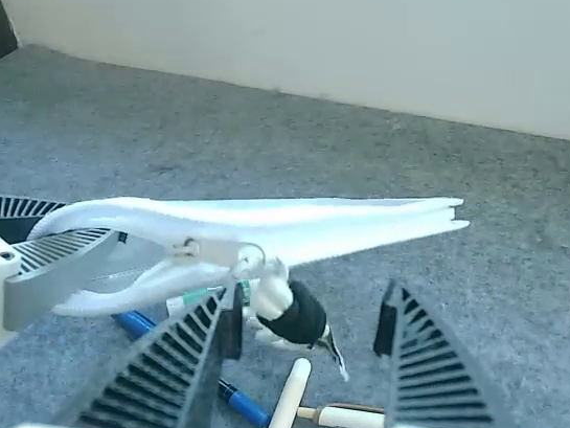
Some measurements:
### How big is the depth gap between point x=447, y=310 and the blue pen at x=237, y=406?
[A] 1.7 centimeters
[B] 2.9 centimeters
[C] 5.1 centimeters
[C]

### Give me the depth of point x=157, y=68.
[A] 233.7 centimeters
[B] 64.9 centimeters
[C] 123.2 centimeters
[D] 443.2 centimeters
[B]

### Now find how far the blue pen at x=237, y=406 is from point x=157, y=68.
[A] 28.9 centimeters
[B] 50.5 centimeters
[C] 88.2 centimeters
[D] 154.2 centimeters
[B]

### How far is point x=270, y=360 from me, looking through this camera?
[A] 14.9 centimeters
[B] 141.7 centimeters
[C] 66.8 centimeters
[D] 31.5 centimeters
[D]

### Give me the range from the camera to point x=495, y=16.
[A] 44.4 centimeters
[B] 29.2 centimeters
[A]

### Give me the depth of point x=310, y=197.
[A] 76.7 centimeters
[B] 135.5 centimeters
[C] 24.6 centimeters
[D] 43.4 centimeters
[D]

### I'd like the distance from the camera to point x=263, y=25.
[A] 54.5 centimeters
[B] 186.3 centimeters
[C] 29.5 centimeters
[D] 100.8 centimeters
[A]

